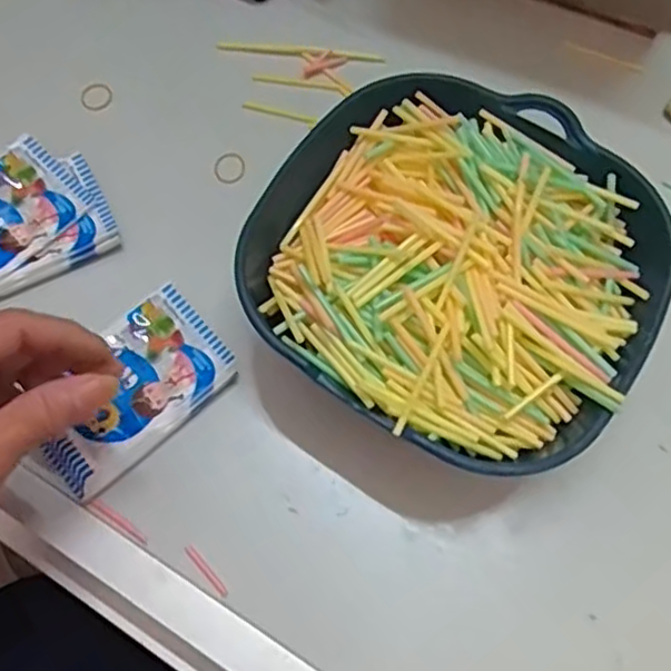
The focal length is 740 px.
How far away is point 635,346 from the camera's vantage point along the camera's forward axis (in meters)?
0.369

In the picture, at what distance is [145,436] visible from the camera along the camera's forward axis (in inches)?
16.36

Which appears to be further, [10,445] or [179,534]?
[179,534]

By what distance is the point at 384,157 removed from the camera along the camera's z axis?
421mm

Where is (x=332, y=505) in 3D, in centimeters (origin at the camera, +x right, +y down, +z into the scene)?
(-0.2, 9.3, 41.2)

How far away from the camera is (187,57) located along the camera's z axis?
1.708 ft

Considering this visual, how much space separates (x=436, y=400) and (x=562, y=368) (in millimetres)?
65

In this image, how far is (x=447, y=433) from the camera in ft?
1.186

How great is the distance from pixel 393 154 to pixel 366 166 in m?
0.017

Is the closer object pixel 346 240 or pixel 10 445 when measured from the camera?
pixel 10 445

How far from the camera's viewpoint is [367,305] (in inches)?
14.82

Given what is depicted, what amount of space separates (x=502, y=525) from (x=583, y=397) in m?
0.087

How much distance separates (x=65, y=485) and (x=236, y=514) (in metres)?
0.095

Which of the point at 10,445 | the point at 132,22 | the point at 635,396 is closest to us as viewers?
the point at 10,445

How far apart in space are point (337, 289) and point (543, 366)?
0.111 metres

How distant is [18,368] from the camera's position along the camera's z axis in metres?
0.353

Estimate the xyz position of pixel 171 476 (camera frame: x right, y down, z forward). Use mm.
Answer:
(-90, 77, 411)

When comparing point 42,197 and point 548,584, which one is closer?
point 548,584

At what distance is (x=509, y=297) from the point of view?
1.214ft

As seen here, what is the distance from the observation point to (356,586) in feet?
1.307

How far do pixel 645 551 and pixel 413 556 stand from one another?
0.123 m

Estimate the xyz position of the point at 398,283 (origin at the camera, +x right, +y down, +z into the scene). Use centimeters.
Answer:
(3.2, -2.7, 37.7)

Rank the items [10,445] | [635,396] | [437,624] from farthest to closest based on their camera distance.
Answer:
1. [635,396]
2. [437,624]
3. [10,445]
